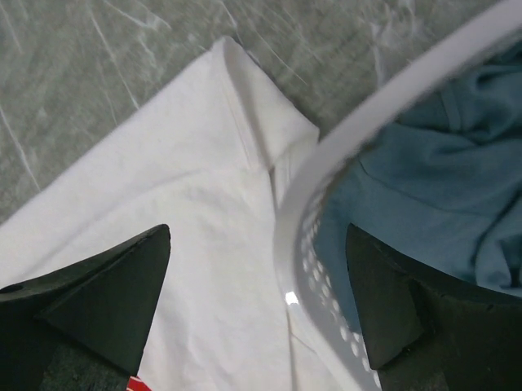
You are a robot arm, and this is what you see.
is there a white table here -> no
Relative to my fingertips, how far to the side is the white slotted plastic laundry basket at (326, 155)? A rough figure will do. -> Looks like 3 cm to the right.
